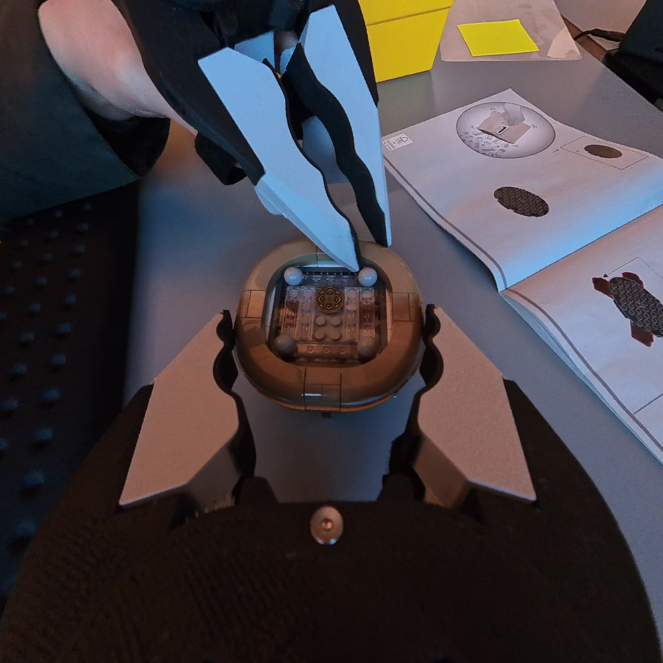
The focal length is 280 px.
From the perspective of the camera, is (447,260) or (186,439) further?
(447,260)

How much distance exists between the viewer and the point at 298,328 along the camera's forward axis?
0.473ft

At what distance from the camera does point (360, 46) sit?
0.410ft

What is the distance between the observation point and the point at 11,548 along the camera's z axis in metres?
0.129

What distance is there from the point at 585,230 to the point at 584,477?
22.8 centimetres

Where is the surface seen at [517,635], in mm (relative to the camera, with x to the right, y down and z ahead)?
(26, 42, 39)

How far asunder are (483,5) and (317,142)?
1.496 ft

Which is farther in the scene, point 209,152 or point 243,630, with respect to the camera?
point 209,152

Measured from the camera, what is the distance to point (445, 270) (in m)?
0.207

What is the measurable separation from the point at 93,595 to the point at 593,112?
1.495 feet

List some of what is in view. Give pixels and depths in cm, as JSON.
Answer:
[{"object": "yellow box", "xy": [402, 43], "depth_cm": 28.4}, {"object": "black studded mat", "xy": [43, 323], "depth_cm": 17.9}, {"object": "model", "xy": [323, 369], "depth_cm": 12.6}, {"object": "yellow sheet", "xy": [498, 37], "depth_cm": 34.1}]

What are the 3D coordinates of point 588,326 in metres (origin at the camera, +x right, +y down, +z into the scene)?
(0.165, -0.003, 0.179)

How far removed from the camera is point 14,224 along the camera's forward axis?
218 mm

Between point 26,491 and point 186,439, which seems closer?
point 186,439

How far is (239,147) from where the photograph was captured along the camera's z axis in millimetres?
108

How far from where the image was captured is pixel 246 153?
4.31 inches

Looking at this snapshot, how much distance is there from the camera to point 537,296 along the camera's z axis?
0.189m

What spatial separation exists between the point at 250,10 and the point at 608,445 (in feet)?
0.877
